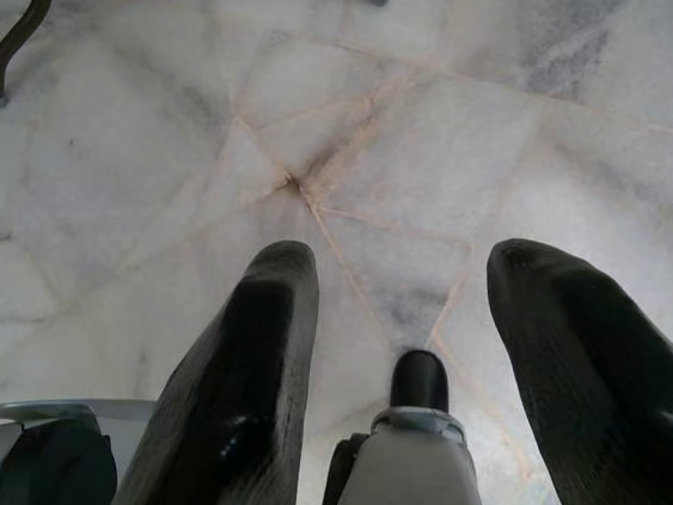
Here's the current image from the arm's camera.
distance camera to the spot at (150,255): 28in.
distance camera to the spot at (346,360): 26in.
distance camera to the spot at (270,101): 28in.
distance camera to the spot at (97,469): 12in.
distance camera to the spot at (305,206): 27in.
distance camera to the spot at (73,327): 29in.
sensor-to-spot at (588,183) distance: 25in.
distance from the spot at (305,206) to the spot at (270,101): 7in.
